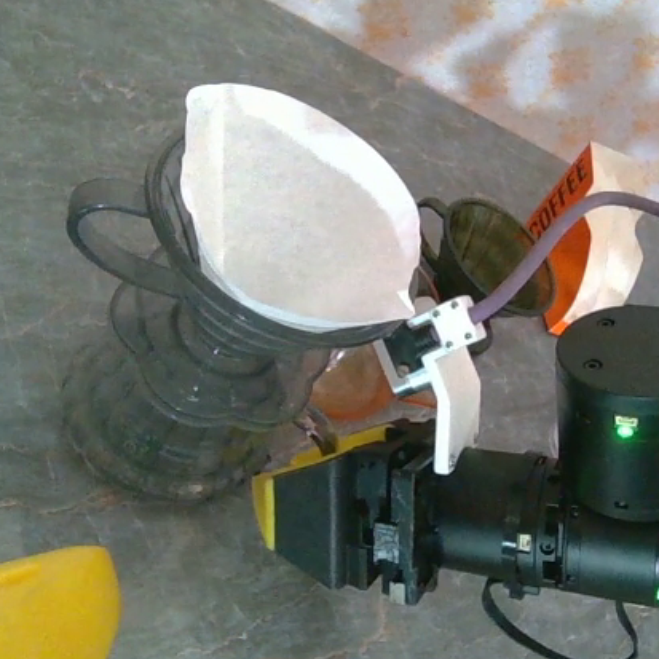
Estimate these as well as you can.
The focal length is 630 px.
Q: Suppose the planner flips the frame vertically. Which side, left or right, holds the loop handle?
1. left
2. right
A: 1
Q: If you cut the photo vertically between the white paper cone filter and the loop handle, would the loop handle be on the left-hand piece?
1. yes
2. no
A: 1
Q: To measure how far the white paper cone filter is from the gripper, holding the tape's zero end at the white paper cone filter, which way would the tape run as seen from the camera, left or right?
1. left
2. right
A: 2
